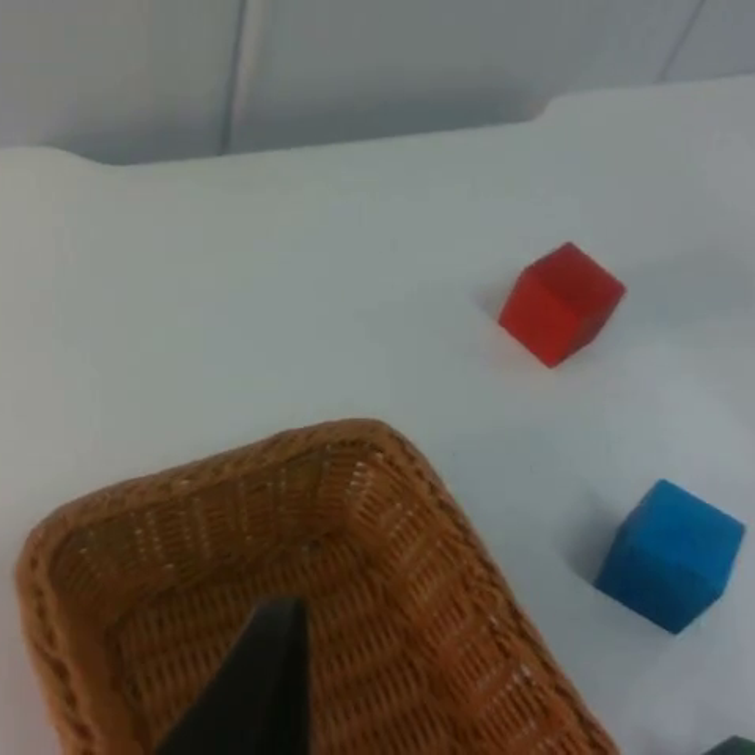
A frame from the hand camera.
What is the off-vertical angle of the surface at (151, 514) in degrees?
About 17 degrees.
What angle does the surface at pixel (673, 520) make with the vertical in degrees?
About 89 degrees.
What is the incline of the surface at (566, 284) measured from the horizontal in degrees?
About 3 degrees.
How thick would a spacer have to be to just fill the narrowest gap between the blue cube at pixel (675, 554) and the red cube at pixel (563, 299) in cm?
About 11.4 centimetres.
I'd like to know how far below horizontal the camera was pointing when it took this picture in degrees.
About 48 degrees.
